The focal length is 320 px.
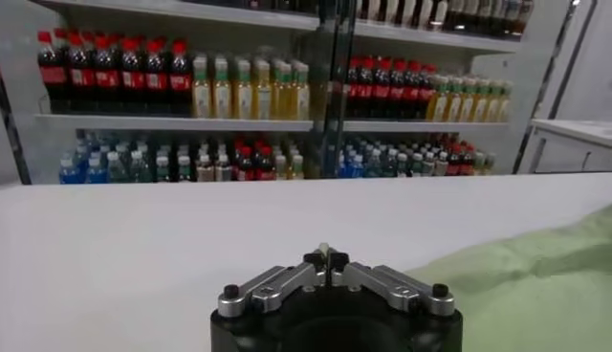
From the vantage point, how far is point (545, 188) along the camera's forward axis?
0.570 metres

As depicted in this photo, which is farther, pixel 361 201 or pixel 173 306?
pixel 361 201

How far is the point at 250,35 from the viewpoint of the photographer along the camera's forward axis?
1.313 m

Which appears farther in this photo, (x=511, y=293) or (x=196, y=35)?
(x=196, y=35)

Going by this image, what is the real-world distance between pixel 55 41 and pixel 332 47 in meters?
0.836

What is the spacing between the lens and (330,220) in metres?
0.398

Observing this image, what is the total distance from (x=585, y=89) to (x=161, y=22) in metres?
2.871

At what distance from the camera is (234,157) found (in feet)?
3.988

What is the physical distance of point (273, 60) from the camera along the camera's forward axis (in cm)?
120.5

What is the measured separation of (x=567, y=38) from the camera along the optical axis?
212.7 cm

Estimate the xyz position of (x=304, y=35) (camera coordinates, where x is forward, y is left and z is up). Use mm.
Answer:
(1238, 7, 571)

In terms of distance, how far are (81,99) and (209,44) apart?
0.530m

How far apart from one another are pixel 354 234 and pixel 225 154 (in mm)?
940

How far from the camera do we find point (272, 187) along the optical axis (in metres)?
0.467

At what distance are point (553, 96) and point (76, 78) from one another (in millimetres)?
2892

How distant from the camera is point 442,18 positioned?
1232mm

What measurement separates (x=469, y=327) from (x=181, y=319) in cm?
23.6

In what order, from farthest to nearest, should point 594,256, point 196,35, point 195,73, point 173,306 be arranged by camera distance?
1. point 196,35
2. point 195,73
3. point 594,256
4. point 173,306

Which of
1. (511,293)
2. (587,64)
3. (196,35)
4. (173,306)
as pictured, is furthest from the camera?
(587,64)

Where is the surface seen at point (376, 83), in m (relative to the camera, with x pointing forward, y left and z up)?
(1.249, -0.277, 0.386)

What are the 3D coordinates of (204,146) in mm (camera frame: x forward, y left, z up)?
(1254, 406, 137)

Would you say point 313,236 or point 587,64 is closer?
point 313,236

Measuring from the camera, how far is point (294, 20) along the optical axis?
105.9 cm
